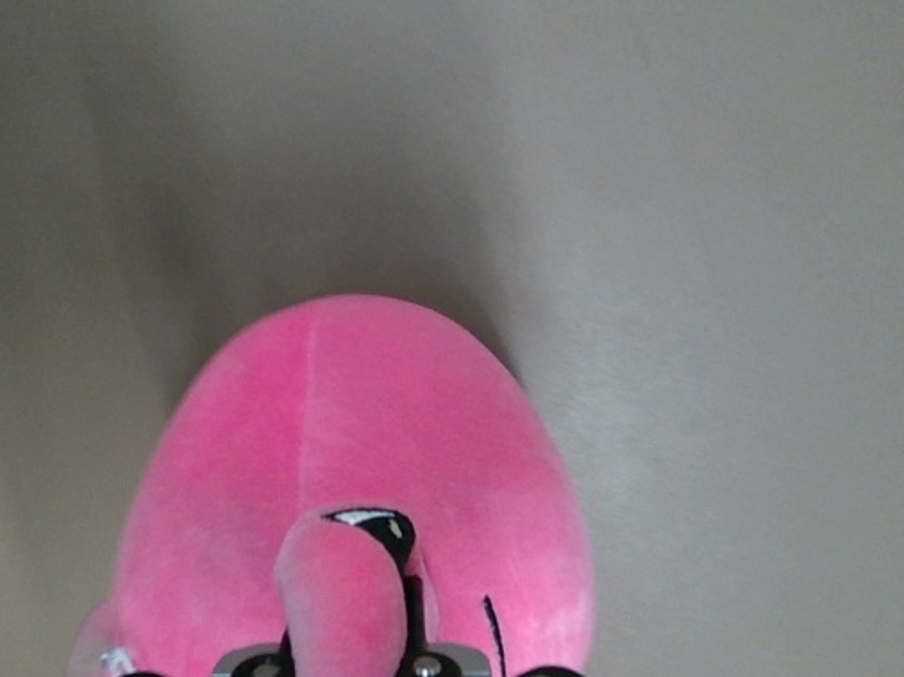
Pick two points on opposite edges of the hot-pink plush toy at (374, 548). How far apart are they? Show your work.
Real span ≈ 13.4 cm
Opposite edges: (151, 464), (592, 631)
Span in pixels = √((592 − 151)² + (631 − 464)²) = 472 px
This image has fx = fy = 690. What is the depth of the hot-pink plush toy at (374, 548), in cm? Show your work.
Distance = focal length × real span / span in pixels = 690 × 13.4 / 472 = 19.6 cm
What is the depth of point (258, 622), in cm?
16.4
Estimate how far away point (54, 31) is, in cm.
30.0
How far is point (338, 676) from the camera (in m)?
0.112
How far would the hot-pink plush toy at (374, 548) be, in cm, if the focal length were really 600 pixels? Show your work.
Distance = focal length × real span / span in pixels = 600 × 13.4 / 472 = 17.0 cm
